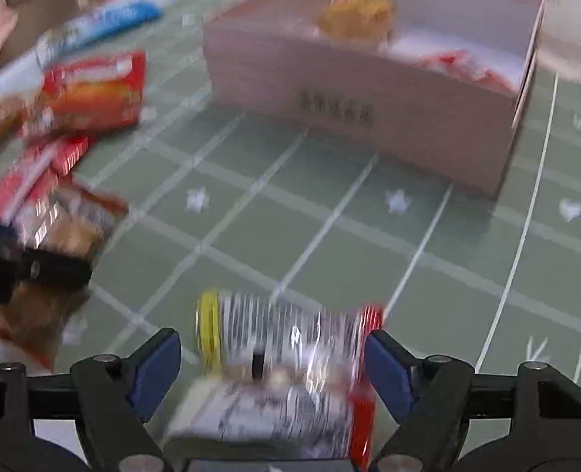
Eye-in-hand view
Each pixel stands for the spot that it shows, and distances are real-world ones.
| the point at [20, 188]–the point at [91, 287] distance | 4 inches |
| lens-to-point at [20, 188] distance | 10 inches |
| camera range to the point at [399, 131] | 9 inches |
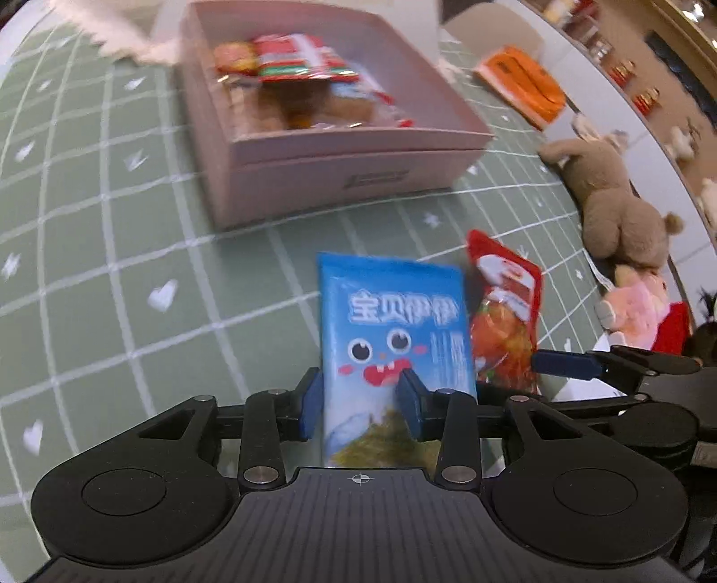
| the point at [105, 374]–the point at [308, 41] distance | 11 inches |
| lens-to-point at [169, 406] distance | 5 inches |
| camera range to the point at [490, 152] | 14 inches |
